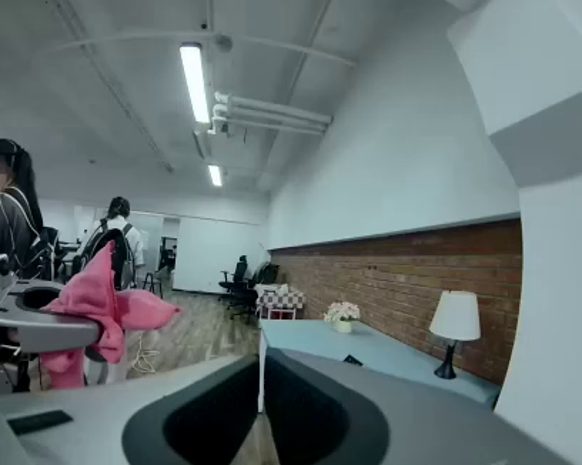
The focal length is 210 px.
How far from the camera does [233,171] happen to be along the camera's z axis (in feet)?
14.65

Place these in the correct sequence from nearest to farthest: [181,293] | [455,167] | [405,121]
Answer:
[455,167]
[405,121]
[181,293]

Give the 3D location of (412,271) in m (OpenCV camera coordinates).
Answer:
(0.720, 0.224, 1.182)

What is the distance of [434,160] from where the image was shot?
0.95m

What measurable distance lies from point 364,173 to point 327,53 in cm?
107.6

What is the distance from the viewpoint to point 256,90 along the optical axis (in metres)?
2.29

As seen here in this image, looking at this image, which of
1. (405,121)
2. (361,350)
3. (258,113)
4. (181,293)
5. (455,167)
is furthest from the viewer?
(181,293)

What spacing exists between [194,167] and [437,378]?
5151 millimetres

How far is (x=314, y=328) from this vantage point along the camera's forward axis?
4.405 ft

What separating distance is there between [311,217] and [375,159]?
1176mm

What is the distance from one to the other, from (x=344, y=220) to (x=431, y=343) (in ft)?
3.56

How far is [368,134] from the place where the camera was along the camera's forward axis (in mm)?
1503

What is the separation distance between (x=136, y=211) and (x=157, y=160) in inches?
52.95

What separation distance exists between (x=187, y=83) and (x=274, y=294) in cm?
248.4

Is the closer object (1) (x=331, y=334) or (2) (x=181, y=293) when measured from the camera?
(1) (x=331, y=334)

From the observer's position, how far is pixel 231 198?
5.03 m

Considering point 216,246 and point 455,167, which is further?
point 216,246

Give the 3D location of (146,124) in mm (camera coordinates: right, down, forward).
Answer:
(-2313, -1796, 2840)

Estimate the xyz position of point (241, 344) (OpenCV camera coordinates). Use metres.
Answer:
(-0.600, 1.415, 2.458)

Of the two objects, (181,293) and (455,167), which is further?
(181,293)

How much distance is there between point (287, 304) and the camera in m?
2.57

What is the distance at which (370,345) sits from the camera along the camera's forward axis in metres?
1.09

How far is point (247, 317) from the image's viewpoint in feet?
11.69
